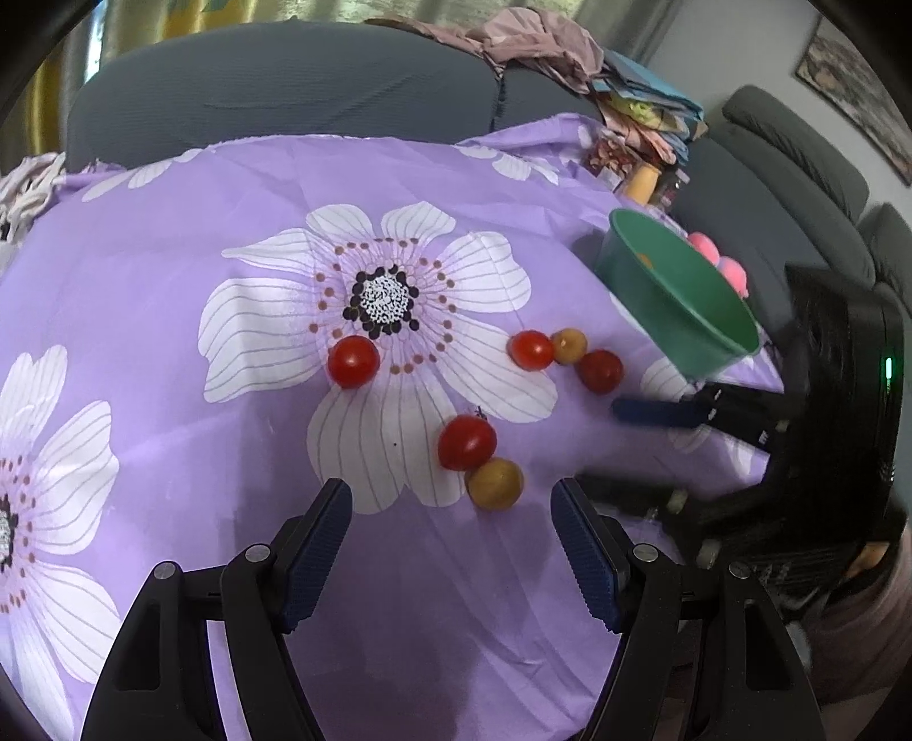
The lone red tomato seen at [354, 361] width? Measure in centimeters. roughly 2.9 centimetres
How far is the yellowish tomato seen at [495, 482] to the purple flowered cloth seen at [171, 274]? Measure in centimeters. roughly 24.7 centimetres
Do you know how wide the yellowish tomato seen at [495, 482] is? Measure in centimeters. roughly 2.8 centimetres
